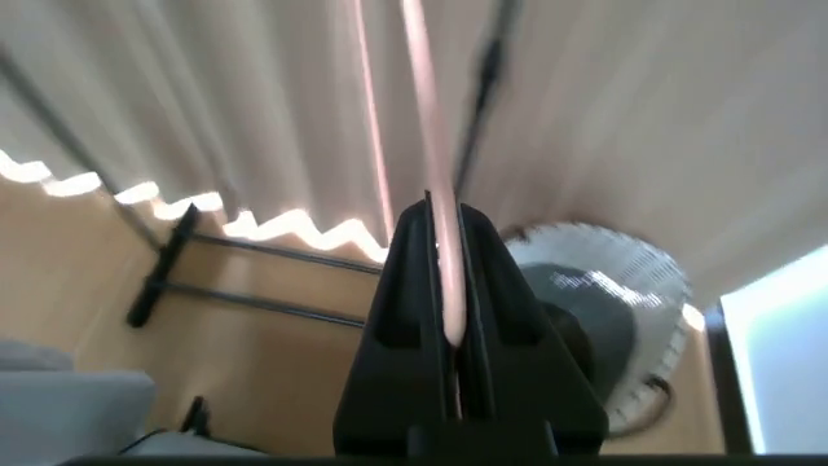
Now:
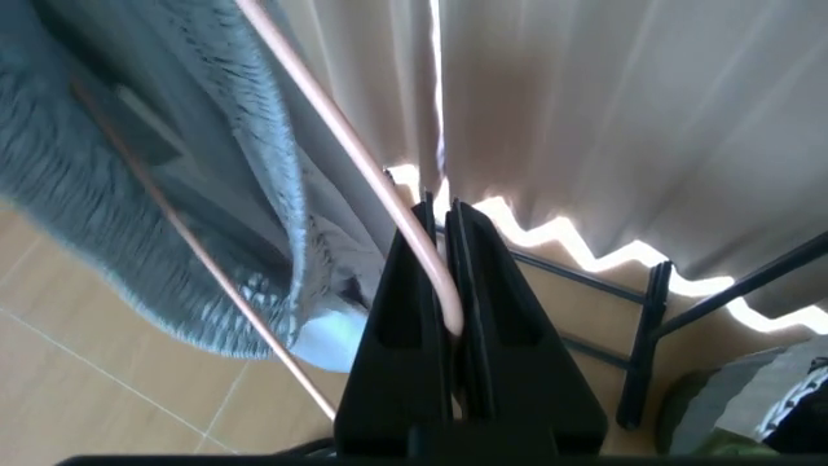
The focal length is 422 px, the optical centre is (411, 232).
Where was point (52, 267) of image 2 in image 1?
out of view
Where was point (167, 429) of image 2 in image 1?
out of view
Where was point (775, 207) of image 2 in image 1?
[480, 178]
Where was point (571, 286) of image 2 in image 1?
[365, 270]
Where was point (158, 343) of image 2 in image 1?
out of view
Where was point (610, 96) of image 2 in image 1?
[333, 102]
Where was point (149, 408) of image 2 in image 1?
out of view
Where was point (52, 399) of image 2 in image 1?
out of view
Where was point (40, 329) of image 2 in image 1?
out of view
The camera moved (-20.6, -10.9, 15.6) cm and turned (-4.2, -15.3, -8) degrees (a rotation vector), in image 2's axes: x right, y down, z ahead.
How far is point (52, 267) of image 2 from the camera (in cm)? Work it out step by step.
In image 1: out of view, so can't triangulate
Depth ≈ 120.4 cm
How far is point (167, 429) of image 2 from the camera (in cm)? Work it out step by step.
In image 1: out of view, so can't triangulate
Depth ≈ 101.5 cm
